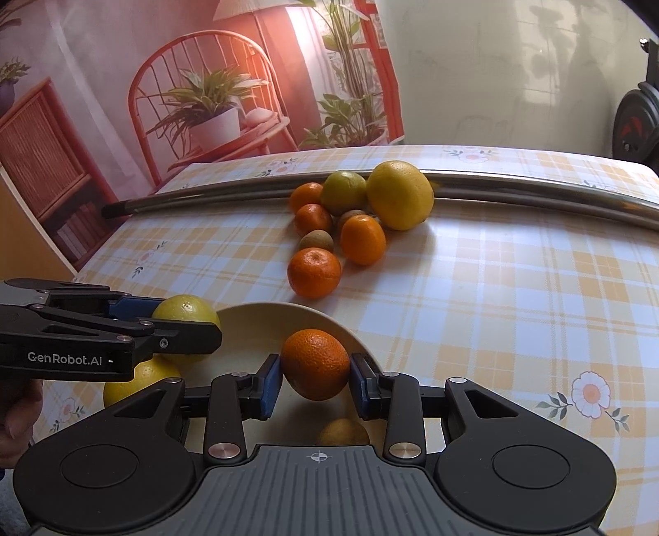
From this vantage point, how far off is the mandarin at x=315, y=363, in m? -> Roughly 0.123 m
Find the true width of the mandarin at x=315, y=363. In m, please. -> Roughly 0.029 m
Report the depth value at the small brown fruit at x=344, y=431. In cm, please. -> Roughly 13.8 cm
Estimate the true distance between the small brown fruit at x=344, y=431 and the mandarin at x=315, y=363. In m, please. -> Roughly 0.044 m
